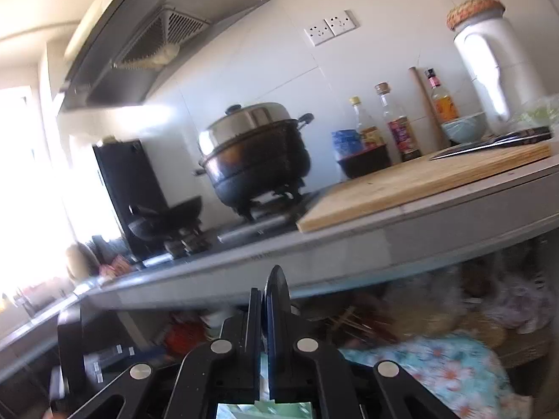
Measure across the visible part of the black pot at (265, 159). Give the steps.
True size ≈ 15.1 cm
Edge pixels: (248, 131), (275, 191)
Size in pixels = √((275 − 248)² + (191 − 131)²) = 66 px
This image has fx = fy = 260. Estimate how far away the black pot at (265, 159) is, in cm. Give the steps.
Depth = focal length × true size / size in pixels = 260 × 15.1 / 66 = 59.5 cm
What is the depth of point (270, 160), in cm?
56.7
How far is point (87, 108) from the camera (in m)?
0.90
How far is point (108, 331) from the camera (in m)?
1.10
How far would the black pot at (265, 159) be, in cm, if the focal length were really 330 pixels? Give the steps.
Depth = focal length × true size / size in pixels = 330 × 15.1 / 66 = 75.5 cm
